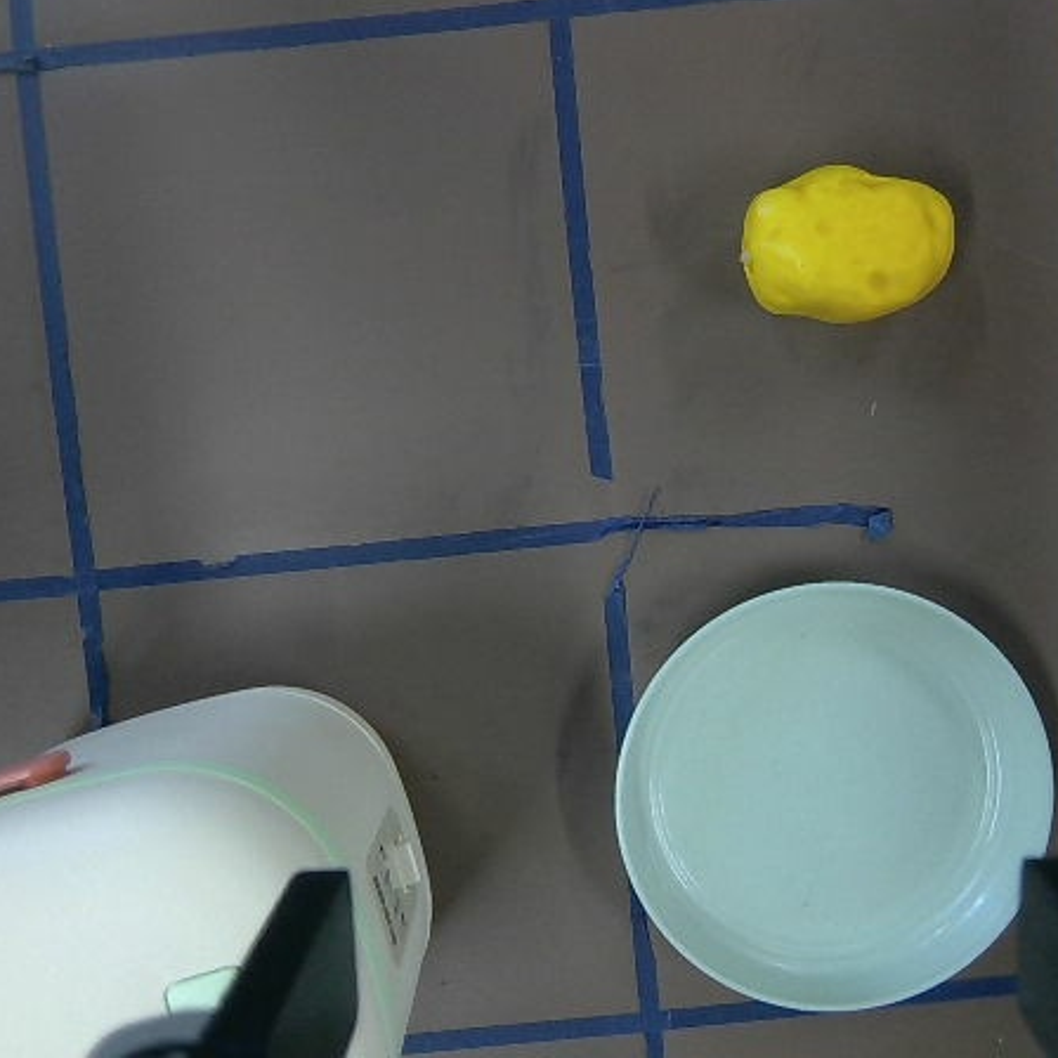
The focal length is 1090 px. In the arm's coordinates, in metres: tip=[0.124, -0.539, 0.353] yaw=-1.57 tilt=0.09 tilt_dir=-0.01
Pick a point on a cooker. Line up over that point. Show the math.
Cooker: at (123, 872)
Going straight down, the gripper lands at: (627, 611)
Gap right in the image ≈ -0.160 m
Gap up in the image ≈ -0.058 m
Image right, in the arm's axes = (cos(yaw), sin(yaw)) = (cos(-1.57), sin(-1.57)) = (0.001, -1.000)
Image up, in the arm's axes = (-sin(yaw), cos(yaw)) = (1.000, 0.001)
Move = gap right × image right + gap up × image up = -0.160 × (0.001, -1.000) + (-0.058) × (1.000, 0.001) = (-0.058, 0.160) m
New position = tip + move = (0.124, -0.539) + (-0.058, 0.160) = (0.066, -0.379) m
Distance to move = √((-0.058)² + 0.160²) = 0.170 m
Lined up already (within 0.02 m)? 0.170 ≥ 0.02, so no
